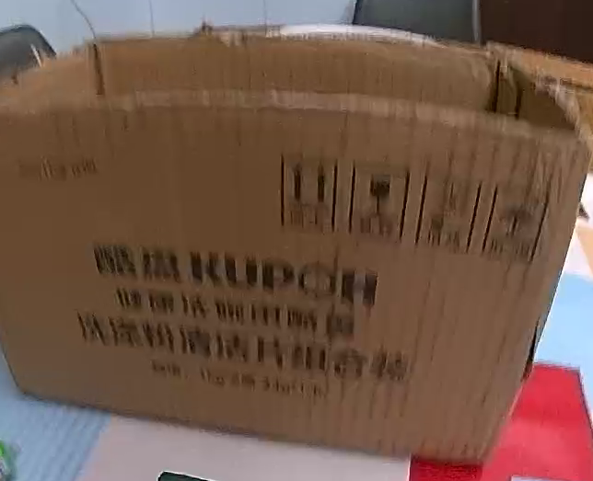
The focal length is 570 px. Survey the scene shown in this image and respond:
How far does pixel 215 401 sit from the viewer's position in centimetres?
23.1

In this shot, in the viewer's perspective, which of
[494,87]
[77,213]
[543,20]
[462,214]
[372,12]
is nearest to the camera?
[462,214]

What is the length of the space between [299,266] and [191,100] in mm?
64

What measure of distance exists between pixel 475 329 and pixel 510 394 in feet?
0.115

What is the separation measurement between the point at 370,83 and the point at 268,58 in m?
0.055

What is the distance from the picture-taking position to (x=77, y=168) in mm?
184

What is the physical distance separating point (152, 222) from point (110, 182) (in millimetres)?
20

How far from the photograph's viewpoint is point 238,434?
24.4 centimetres

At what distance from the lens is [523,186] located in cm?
16.0

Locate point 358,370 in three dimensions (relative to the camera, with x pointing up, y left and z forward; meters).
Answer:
(-0.048, -0.023, 0.207)

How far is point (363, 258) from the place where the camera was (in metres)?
0.183

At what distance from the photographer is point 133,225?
192 mm

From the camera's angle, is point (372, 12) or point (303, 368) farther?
point (372, 12)

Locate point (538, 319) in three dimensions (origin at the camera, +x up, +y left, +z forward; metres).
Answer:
(-0.023, -0.083, 0.182)

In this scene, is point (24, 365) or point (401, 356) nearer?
point (401, 356)

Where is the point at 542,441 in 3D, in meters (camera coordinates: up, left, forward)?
(-0.090, -0.120, 0.243)

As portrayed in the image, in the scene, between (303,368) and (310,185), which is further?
(303,368)

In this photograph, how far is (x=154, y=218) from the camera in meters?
0.189

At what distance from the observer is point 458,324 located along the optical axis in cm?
18.8

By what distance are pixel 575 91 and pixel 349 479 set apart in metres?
0.462

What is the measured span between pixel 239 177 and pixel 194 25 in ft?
6.654

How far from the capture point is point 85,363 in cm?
23.4

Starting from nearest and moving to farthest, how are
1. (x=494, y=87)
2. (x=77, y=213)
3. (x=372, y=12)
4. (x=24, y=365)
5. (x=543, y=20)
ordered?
(x=77, y=213)
(x=24, y=365)
(x=494, y=87)
(x=372, y=12)
(x=543, y=20)
